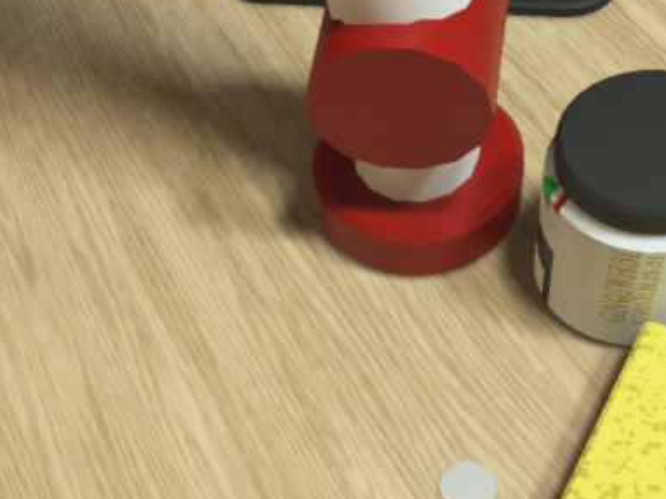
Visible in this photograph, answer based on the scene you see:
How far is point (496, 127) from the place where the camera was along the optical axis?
549 mm

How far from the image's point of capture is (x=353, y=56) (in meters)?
0.436

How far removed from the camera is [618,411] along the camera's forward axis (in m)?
0.468

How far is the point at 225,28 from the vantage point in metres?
0.653

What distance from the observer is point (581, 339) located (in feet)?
1.715

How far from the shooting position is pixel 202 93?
628mm

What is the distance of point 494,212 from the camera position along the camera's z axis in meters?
0.526

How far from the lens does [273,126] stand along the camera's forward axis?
609 millimetres
